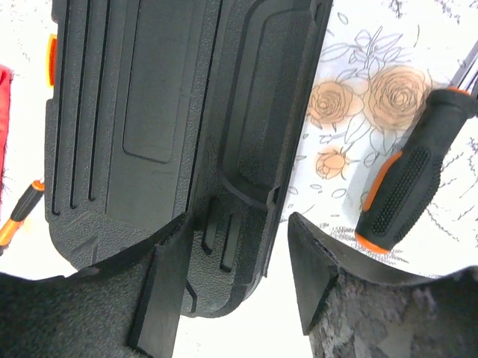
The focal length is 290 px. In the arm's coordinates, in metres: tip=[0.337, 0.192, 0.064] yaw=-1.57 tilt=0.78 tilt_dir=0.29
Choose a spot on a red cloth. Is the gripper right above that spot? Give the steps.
Red cloth: pixel (5, 80)
Where the gripper would land: (240, 218)
Gap right in the image ≈ -0.222 m
Gap up in the image ≈ 0.093 m
Image right, in the arm's axes = (cos(yaw), sin(yaw)) = (cos(-1.57), sin(-1.57)) = (0.001, -1.000)
Image up, in the arm's axes = (-sin(yaw), cos(yaw)) = (1.000, 0.001)
Move = gap right × image right + gap up × image up = -0.222 × (0.001, -1.000) + 0.093 × (1.000, 0.001) = (0.093, 0.222) m
Target = tip + move = (0.337, 0.192) + (0.093, 0.222) = (0.430, 0.414) m
Distance to move = √(0.093² + 0.222²) = 0.241 m
Lined up (within 0.02 m)? 0.241 ≥ 0.02, so no
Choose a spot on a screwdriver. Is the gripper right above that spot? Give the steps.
Screwdriver: pixel (405, 186)
Where the gripper would land: (240, 218)
Gap right in the image ≈ 0.082 m
Gap up in the image ≈ 0.016 m
Image right, in the arm's axes = (cos(yaw), sin(yaw)) = (cos(-1.57), sin(-1.57)) = (0.001, -1.000)
Image up, in the arm's axes = (-sin(yaw), cos(yaw)) = (1.000, 0.001)
Move = gap right × image right + gap up × image up = 0.082 × (0.001, -1.000) + 0.016 × (1.000, 0.001) = (0.016, -0.082) m
Target = tip + move = (0.337, 0.192) + (0.016, -0.082) = (0.353, 0.110) m
Distance to move = √(0.016² + (-0.082)²) = 0.084 m
Lined up (within 0.02 m)? 0.084 ≥ 0.02, so no
